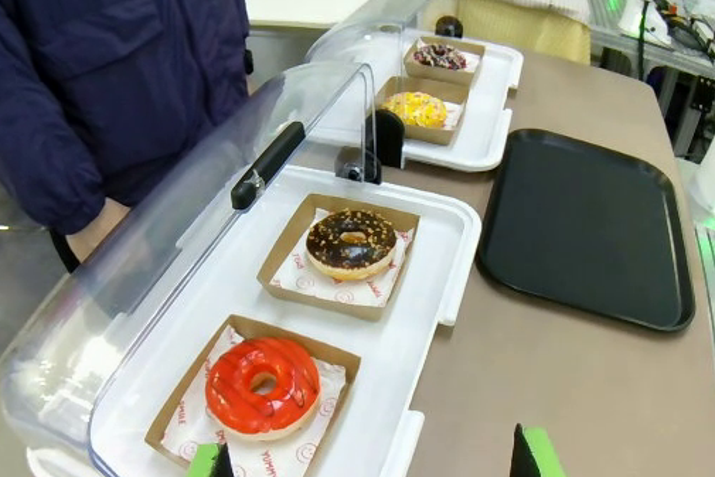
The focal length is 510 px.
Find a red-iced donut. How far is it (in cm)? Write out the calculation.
Position in the image: (268, 416)
Endpoints: (206, 389), (319, 389)
Size in pixels = 319 - 206 = 113 px
Physical size ≈ 9.4 cm
Depth = focal length × physical size / size in pixels = 510 × 9.4 / 113 = 42.4 cm
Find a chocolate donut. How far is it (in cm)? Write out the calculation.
Position in the image: (353, 242)
Endpoints: (306, 244), (395, 244)
Size in pixels = 395 - 306 = 89 px
Physical size ≈ 9.4 cm
Depth = focal length × physical size / size in pixels = 510 × 9.4 / 89 = 53.9 cm
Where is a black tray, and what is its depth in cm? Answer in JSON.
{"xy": [582, 228], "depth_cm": 58.4}
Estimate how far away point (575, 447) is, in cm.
40.0
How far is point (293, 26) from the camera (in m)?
1.05
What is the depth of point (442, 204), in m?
0.58
